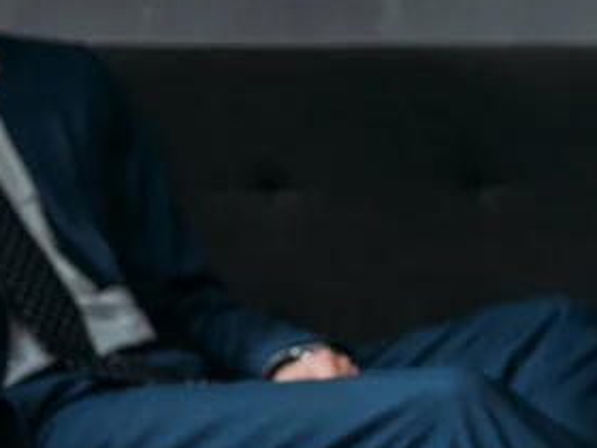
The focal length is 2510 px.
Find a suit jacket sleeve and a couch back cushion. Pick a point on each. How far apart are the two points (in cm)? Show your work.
Suit jacket sleeve: pixel (173, 252), depth ~ 271.0 cm
Couch back cushion: pixel (436, 180), depth ~ 283.6 cm
Gap across the image ~ 30.2 cm
Depth gap = 283.6 - 271.0 = 12.6 cm
Straight-line distance = sqrt(gap across the image**2 + depth gap**2) = sqrt(30.2**2 + 12.6**2) = 32.7 cm
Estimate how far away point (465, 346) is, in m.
2.58
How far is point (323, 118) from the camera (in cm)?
282.6
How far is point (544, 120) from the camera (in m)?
2.88
